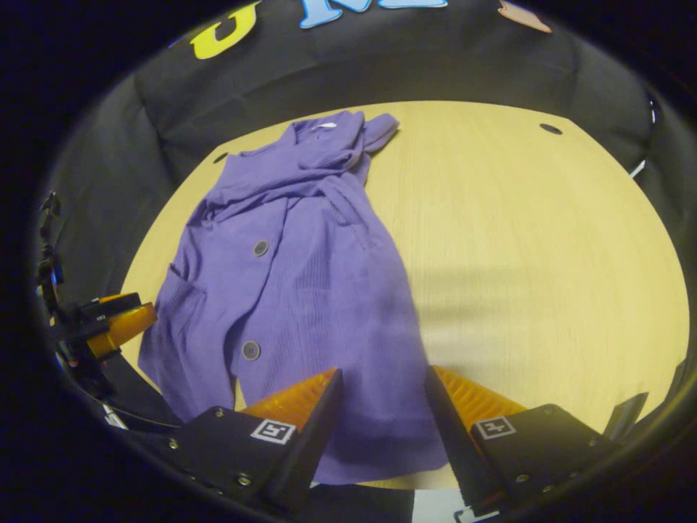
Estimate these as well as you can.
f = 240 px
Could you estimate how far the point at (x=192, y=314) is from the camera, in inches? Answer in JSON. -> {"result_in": 9.3}
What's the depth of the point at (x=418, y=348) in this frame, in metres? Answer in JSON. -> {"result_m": 0.160}
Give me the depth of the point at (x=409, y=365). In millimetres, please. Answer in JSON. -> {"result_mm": 151}
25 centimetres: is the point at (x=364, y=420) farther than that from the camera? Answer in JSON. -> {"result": false}
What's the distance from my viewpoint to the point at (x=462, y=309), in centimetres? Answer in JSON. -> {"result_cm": 17.2}
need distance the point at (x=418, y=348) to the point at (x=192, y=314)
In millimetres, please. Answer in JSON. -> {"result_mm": 259}
